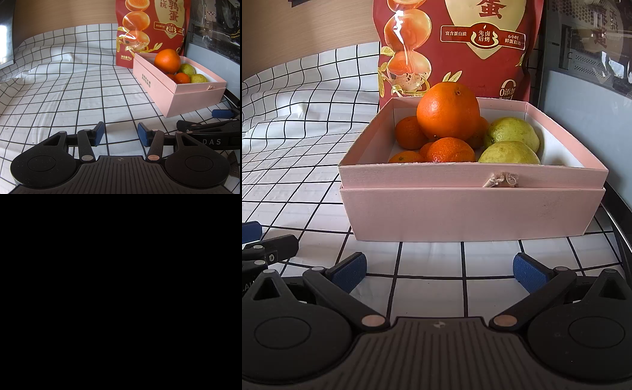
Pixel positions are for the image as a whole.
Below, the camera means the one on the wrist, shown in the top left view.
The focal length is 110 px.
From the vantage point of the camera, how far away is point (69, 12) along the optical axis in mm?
300

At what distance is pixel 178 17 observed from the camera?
0.26 m

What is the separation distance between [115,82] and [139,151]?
0.20m

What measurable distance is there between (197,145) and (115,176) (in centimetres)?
6.2

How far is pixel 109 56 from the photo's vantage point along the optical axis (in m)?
0.39

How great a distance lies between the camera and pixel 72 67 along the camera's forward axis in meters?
0.34

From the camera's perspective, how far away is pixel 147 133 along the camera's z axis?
0.11m

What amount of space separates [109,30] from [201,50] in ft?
1.15

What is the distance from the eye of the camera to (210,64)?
0.26m

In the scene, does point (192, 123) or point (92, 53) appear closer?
point (192, 123)

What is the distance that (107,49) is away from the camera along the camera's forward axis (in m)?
0.40

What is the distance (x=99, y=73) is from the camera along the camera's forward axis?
0.35 metres

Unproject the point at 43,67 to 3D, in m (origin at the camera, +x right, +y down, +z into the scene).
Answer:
(-0.265, -0.108, 0.310)

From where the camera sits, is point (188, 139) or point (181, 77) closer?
point (188, 139)

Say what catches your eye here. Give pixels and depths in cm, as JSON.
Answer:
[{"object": "orange", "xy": [167, 61], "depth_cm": 24.6}, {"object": "white checked cloth", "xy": [67, 89], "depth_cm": 26.2}]

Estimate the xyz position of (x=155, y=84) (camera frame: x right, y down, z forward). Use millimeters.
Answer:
(69, -28, 211)

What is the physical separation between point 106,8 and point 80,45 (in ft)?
0.59

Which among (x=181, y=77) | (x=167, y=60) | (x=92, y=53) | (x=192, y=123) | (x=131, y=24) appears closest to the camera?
(x=192, y=123)
